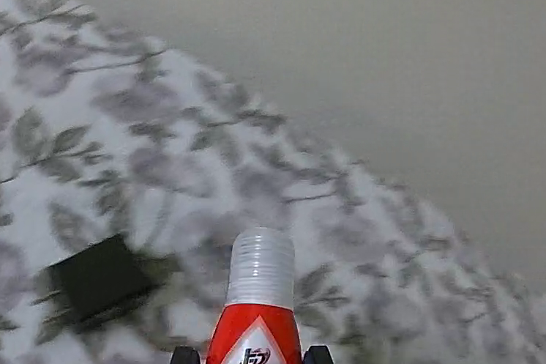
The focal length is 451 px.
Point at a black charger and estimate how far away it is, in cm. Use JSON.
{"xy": [100, 283], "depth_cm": 24.9}
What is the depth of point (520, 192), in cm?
44.4
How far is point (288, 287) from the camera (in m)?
0.131
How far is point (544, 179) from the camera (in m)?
0.424
